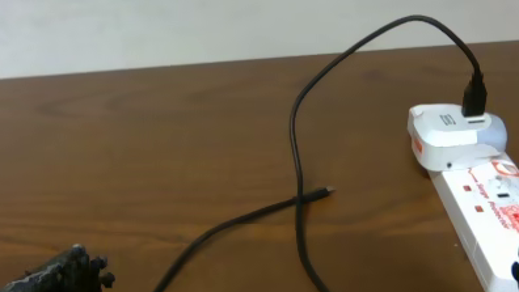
Operator: Determine whether the gripper fingers lie to the left or right of the white socket strip in image coordinates.
A) left
B) right
Robot: A
Operator: Which way sideways should the white adapter move so that it sits halfway across the photo horizontally?
A) right
B) left
Robot: B
Operator: For moving the white adapter to the white socket strip, state the direction in the image: up or down.
A) down
B) up
Robot: A
